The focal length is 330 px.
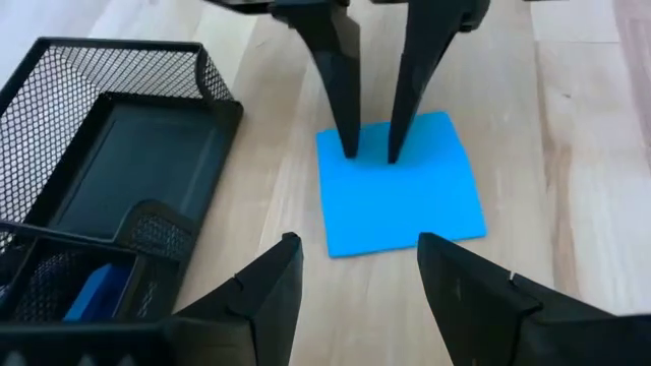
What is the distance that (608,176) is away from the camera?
6.38 inches

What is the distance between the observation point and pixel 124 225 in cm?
13.2

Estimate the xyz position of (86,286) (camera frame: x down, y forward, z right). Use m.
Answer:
(0.046, 0.152, -0.113)

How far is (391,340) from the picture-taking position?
0.145 meters

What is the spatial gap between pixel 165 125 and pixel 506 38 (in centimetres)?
22.5

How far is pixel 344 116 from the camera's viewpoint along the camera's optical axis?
0.165 meters

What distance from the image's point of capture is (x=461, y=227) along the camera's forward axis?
6.30 inches

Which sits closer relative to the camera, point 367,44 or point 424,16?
point 424,16

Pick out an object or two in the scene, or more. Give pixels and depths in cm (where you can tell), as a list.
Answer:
- matt blue paper notepad (399, 185): 17.3 cm
- black wire-mesh organizer (93, 93)

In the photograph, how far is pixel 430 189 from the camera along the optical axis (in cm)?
17.0

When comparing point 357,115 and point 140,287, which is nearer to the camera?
point 140,287

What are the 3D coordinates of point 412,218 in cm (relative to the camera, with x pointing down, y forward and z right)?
(1.6, 16.5, 4.2)

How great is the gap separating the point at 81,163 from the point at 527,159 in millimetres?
264

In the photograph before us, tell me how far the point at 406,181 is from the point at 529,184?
0.201ft

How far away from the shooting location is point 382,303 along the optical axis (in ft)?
0.497

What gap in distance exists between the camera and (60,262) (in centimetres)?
15.3

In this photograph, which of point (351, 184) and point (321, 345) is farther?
point (351, 184)

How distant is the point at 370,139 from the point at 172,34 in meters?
0.184
